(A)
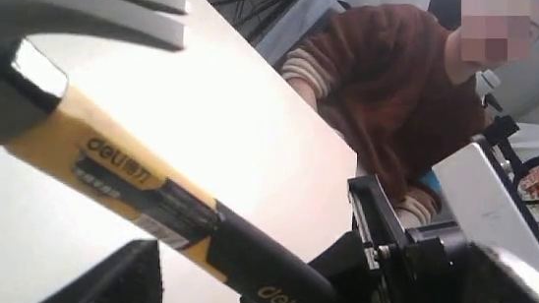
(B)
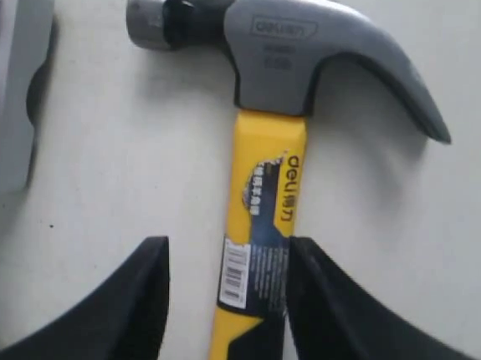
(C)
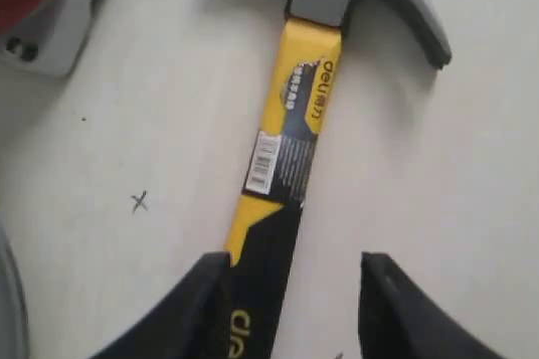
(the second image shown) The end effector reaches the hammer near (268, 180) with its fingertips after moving 0.01 m to the right, 0.02 m up and 0.02 m forward.
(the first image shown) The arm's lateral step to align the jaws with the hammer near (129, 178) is 0.06 m to the left.
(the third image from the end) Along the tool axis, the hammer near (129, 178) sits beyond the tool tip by 0.04 m.
